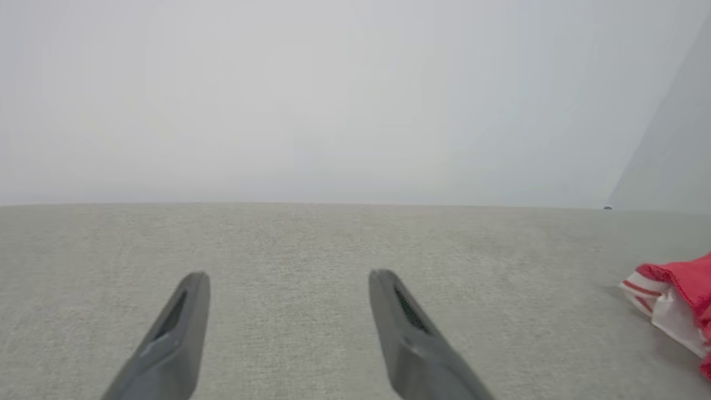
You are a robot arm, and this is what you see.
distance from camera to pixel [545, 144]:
27.6 inches
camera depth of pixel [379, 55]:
21.6 inches
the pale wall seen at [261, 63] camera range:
19.9 inches
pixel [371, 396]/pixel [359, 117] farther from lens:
pixel [359, 117]
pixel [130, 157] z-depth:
19.7 inches
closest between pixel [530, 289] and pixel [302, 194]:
pixel [530, 289]
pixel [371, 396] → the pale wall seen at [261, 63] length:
16.5 inches
